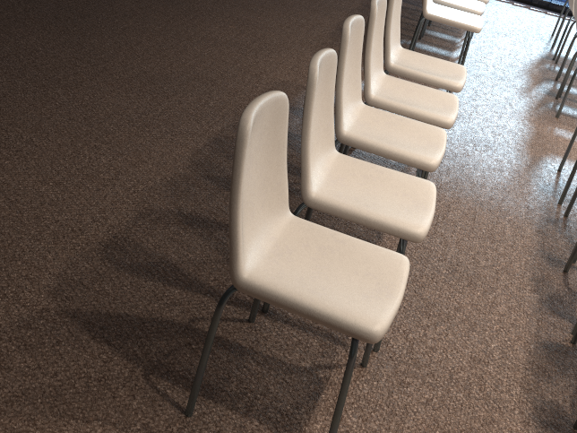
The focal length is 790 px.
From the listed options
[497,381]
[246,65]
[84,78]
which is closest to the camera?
[497,381]

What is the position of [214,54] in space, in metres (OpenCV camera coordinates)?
(-0.50, -1.09, 5.21)

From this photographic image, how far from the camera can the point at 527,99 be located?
19.3 feet

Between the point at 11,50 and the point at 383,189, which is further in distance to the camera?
the point at 11,50

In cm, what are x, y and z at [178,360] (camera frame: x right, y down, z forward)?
(-34, 44, 256)

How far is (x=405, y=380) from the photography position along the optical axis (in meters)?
2.71

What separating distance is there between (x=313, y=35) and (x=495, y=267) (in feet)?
10.5

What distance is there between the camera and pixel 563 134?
5.31 meters

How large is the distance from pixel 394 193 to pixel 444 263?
0.70m

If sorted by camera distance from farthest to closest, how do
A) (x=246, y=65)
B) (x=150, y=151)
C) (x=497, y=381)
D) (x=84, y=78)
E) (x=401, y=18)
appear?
(x=401, y=18)
(x=246, y=65)
(x=84, y=78)
(x=150, y=151)
(x=497, y=381)

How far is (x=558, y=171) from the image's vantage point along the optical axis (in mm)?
4690

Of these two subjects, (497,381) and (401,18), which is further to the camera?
(401,18)

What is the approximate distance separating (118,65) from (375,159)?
5.41 feet

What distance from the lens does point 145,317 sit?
8.86ft

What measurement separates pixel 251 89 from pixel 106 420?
9.32ft

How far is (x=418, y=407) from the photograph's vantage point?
261 cm

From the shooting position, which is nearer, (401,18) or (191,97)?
(191,97)

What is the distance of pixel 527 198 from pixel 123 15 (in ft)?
10.1

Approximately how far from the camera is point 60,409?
229cm

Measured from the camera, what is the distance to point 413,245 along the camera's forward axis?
139 inches

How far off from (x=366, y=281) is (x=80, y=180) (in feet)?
5.16

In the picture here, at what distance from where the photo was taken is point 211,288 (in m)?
2.92

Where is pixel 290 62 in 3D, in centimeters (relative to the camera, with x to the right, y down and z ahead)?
(1, -108, 541)
